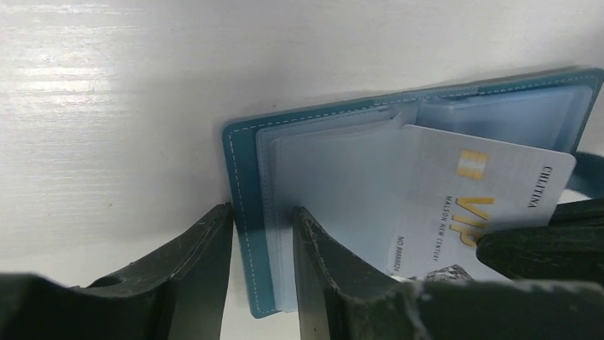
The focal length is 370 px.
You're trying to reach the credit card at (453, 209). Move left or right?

Right

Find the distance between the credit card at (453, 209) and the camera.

~14.4 centimetres

